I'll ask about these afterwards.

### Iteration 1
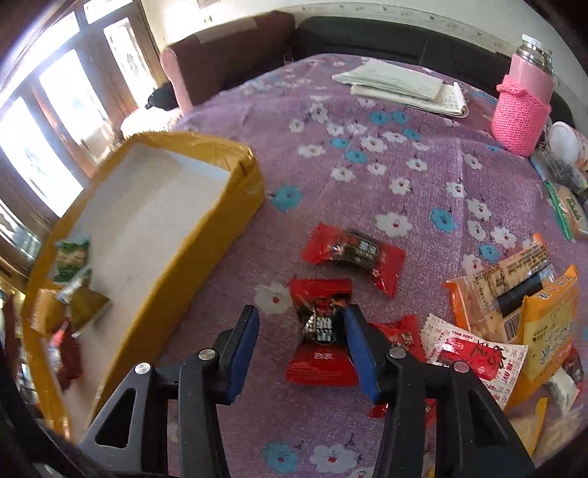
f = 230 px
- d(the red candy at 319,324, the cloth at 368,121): 216 mm
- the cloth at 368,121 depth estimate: 211 mm
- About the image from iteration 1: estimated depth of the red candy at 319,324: 114 mm

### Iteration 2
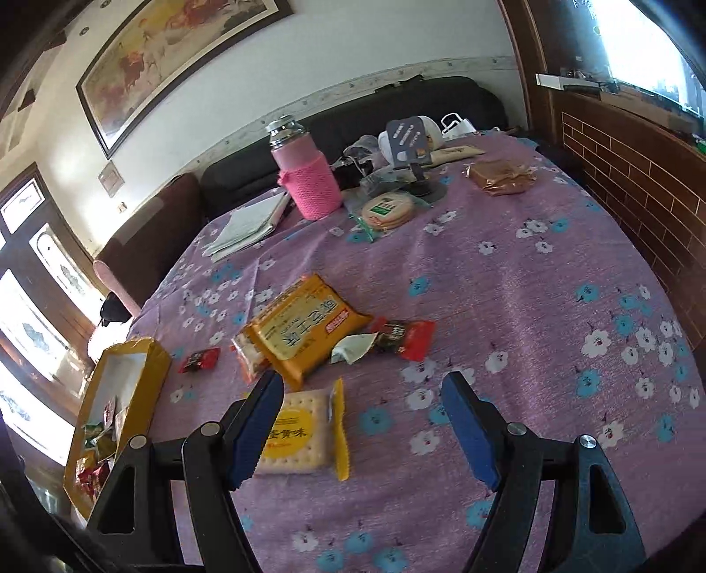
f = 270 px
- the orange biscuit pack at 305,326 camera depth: 244 mm
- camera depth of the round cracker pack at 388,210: 360 mm

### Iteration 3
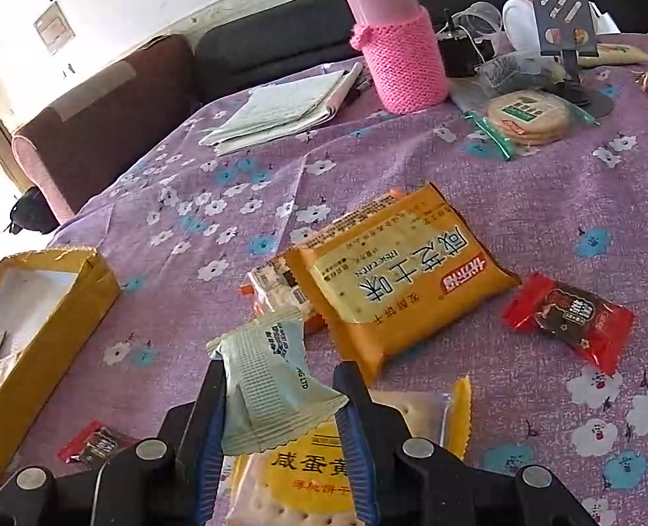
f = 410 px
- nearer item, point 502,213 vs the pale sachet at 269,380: the pale sachet at 269,380
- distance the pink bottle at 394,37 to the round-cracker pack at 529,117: 146 mm
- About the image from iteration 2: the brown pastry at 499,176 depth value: 308 mm
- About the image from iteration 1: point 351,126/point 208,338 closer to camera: point 208,338

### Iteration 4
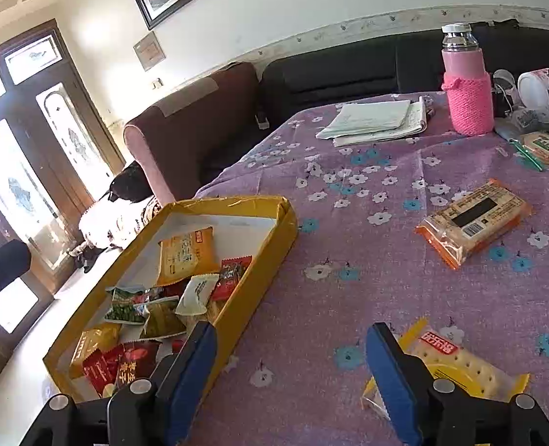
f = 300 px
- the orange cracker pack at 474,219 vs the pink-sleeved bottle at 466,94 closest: the orange cracker pack
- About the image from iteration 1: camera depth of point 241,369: 76 mm
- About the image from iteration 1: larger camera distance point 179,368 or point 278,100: point 278,100
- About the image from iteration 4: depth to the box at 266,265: 299 mm
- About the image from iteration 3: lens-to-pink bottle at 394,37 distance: 339 mm
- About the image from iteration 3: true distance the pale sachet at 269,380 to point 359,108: 421 mm
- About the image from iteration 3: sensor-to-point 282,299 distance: 228 mm
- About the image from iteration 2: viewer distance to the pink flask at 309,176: 384 mm
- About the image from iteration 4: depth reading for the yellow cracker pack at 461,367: 149 mm
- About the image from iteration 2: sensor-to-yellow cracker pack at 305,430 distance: 185 mm
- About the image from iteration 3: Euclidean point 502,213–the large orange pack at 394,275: 99 mm
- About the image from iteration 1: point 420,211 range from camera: 155 mm
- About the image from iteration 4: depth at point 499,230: 230 mm
